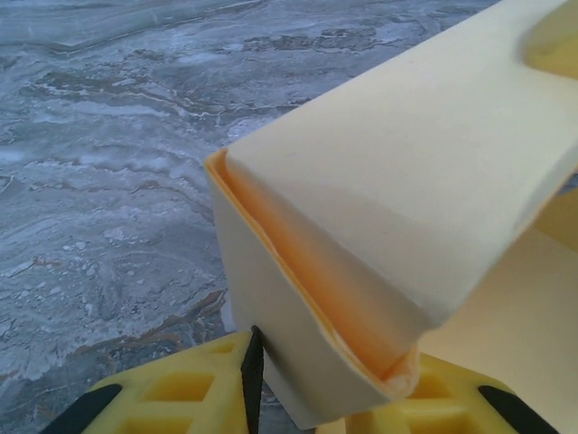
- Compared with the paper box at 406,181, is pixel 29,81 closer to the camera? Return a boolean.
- False
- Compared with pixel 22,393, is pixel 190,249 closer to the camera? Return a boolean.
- False
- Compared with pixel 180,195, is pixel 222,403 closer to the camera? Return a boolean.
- True
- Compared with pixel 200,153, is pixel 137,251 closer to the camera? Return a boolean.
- True
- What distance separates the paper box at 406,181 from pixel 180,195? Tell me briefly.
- Around 15.5 centimeters, point to point.
